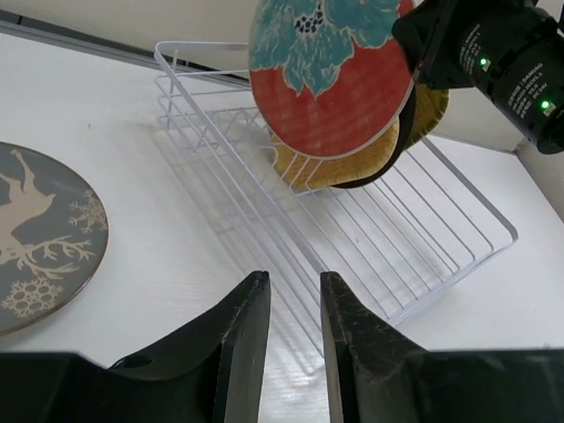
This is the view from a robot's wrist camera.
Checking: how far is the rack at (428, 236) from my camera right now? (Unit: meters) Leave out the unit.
0.641
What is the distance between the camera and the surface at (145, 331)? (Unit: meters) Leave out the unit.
0.393
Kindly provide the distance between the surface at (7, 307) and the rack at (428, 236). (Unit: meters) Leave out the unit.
0.527
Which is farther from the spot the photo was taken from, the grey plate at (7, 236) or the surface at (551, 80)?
grey plate at (7, 236)
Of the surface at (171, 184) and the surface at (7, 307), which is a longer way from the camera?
surface at (171, 184)
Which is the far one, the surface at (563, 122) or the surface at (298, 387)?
surface at (298, 387)
